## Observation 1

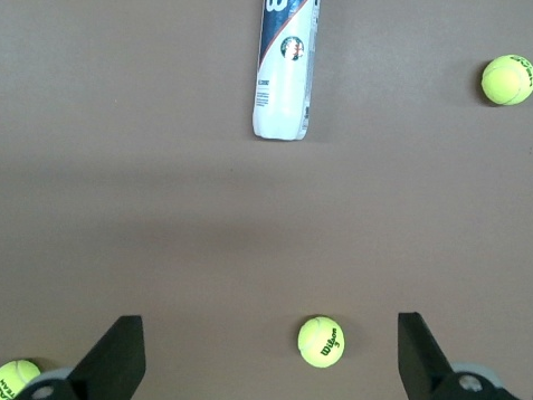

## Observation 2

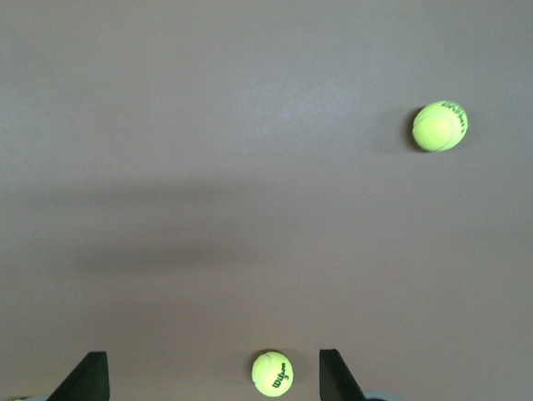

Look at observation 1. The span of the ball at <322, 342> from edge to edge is 6.8 centimeters.
